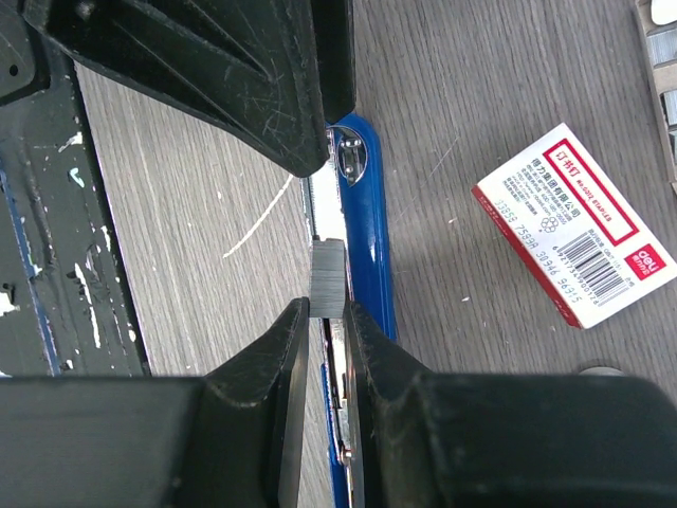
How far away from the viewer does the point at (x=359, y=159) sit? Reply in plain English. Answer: Roughly 175 mm.
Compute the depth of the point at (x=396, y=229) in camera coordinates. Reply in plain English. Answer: That's 186 mm.
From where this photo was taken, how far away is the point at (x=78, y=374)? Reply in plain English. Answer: Approximately 243 mm.
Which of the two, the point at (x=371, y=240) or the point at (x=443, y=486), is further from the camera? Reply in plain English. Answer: That's the point at (x=371, y=240).
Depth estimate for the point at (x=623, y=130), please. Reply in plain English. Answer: The depth is 159 mm.
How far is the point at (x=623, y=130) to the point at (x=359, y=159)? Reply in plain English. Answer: roughly 103 mm
